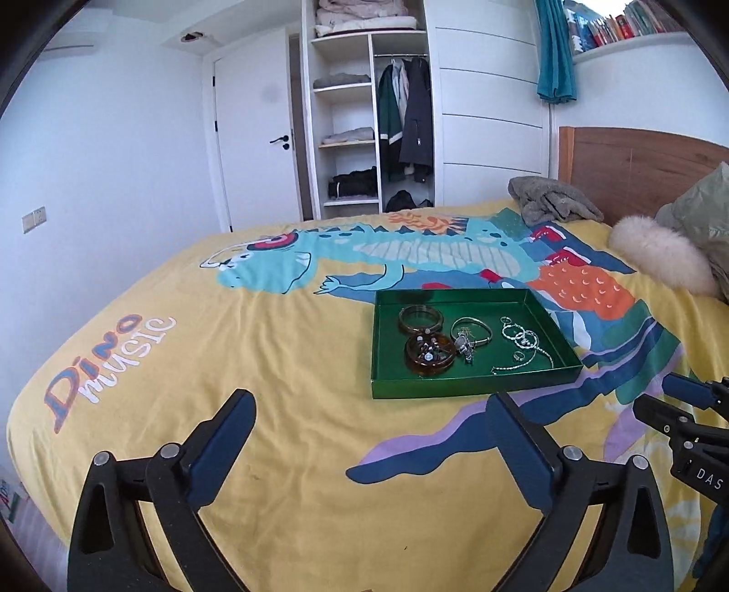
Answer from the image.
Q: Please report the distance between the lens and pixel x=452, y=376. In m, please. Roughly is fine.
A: I'd say 0.36 m.
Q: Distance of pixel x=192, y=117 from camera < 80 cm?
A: No.
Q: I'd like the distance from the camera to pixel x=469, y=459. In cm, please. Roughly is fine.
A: Somewhere near 25 cm.
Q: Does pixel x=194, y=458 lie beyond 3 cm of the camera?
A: Yes.
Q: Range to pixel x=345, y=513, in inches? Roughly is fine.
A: The camera is 9 in from pixel x=345, y=513.
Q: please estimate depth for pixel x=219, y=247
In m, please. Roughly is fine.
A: Looks like 0.99 m.
